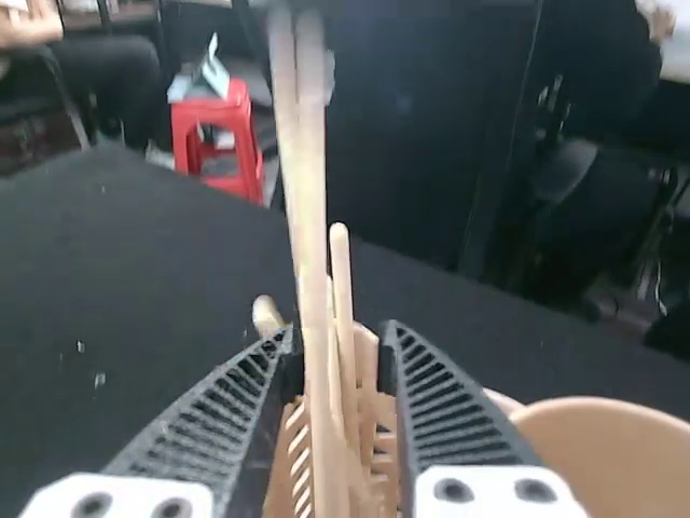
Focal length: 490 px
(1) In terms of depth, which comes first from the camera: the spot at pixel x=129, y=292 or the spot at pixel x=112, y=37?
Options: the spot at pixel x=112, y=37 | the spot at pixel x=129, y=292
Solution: the spot at pixel x=129, y=292
